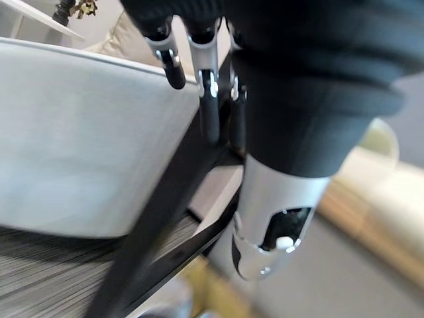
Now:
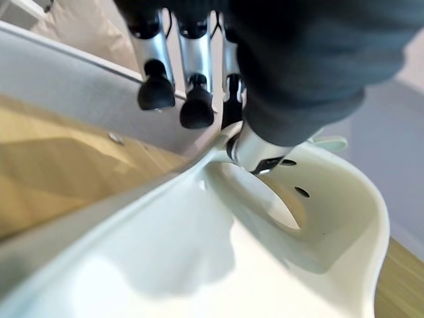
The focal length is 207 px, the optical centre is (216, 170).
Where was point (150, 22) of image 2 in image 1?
on the gripper
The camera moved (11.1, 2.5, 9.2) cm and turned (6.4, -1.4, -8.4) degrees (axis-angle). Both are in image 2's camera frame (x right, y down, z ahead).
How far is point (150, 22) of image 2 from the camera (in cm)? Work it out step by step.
Match in image 1: it moves with the camera, so can't triangulate
Estimated depth: about 10.6 cm
